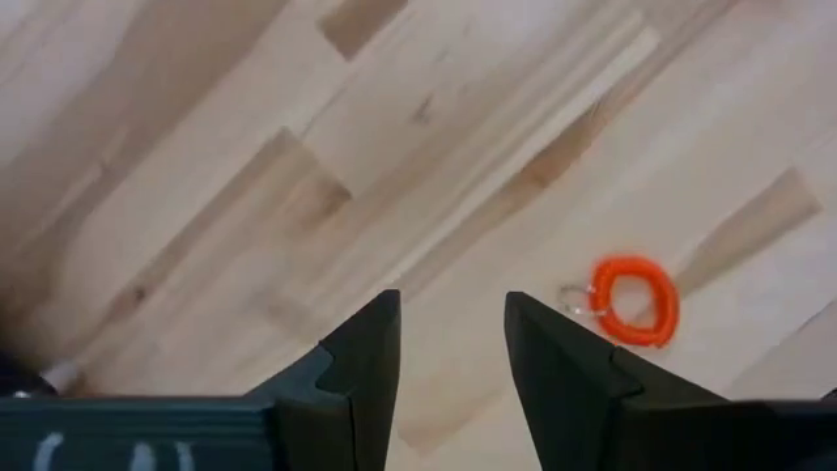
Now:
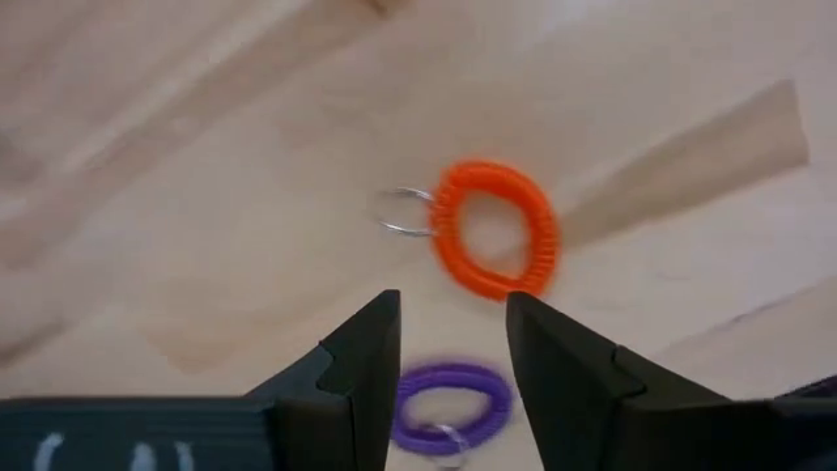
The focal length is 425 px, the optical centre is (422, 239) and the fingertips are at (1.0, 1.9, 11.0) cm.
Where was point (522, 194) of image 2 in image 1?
[648, 271]
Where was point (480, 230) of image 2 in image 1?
[624, 301]
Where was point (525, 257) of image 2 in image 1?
[655, 312]
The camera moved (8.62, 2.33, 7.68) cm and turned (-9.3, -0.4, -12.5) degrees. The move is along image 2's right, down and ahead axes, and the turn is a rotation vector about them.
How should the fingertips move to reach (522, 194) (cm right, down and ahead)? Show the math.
In image 1: (648, 271)
Lens distortion: small
With the camera's turn undone = (648, 271) rotated by (9.3, 0.4, 12.5) degrees = (645, 251)
Shift in x = 645 - 522 = 123 px
Pixels from centre = 645 - 422 = 223 px
Depth = (focal length * move right - pixels from centre * move ahead) / shift = (425 * 8.62 - 223 * 7.68) / 123 = (3663.5 - 1712.64) / 123 = 1950.86 / 123 = 15.9 cm
Right of the camera = (x - centre x) * depth / focal length = (522 - 422) * 15.9 / 425 = 3.7 cm
Down from the camera = (y - centre y) * depth / focal length = (194 - 239) * 15.9 / 425 = -1.7 cm
Offset = (right, down, depth) - fingertips = (3.7, -1.7, 15.9) - (1.0, 1.9, 11.0) = (2.7, -3.6, 4.9) cm
Between the fingers? no
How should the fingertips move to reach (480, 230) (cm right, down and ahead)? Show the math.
In image 1: (624, 301)
Lens distortion: small
With the camera's turn undone = (624, 301) rotated by (9.3, 0.4, 12.5) degrees = (613, 274)
Shift in x = 613 - 480 = 133 px
Pixels from centre = 613 - 422 = 191 px
Depth = (focal length * move right - pixels from centre * move ahead) / shift = (425 * 8.62 - 191 * 7.68) / 133 = (3663.5 - 1466.88) / 133 = 2196.62 / 133 = 16.5 cm
Right of the camera = (x - centre x) * depth / focal length = (480 - 422) * 16.5 / 425 = 2.3 cm
Down from the camera = (y - centre y) * depth / focal length = (230 - 239) * 16.5 / 425 = -0.3 cm
Offset = (right, down, depth) - fingertips = (2.3, -0.3, 16.5) - (1.0, 1.9, 11.0) = (1.3, -2.2, 5.5) cm
Between the fingers? no
